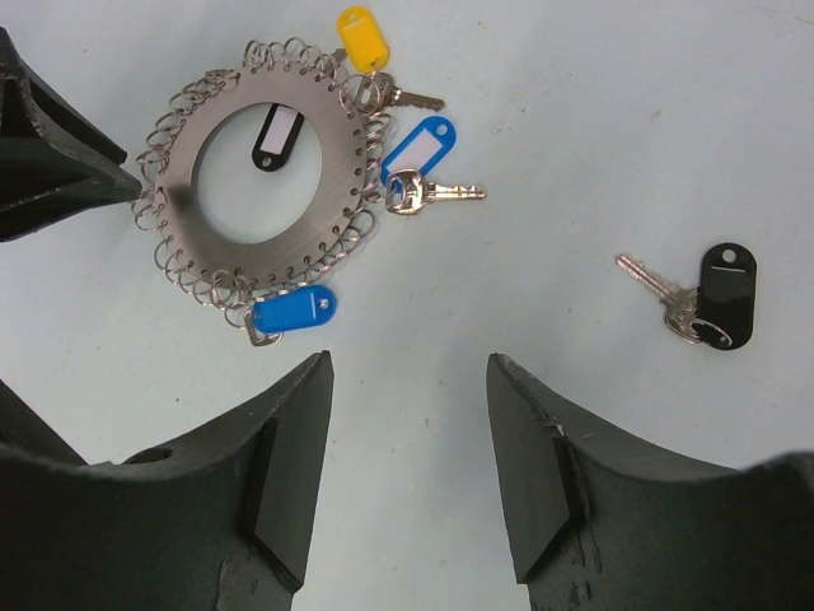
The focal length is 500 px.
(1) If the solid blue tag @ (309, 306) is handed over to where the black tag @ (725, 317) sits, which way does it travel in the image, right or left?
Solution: right
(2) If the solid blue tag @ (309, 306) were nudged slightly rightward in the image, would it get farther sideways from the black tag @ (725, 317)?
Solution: no
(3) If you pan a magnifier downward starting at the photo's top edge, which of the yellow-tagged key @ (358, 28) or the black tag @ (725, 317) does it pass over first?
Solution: the yellow-tagged key
